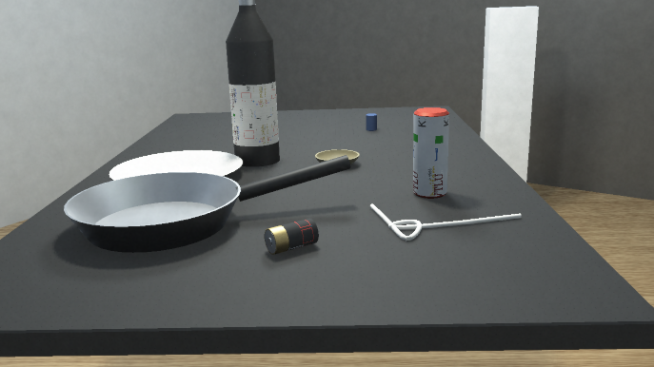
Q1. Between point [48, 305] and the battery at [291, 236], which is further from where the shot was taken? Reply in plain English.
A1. Farther: the battery at [291, 236]

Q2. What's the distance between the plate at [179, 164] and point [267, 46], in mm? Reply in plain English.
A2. It comes to 282 mm.

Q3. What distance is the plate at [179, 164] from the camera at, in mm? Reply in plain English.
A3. It's about 1154 mm away.

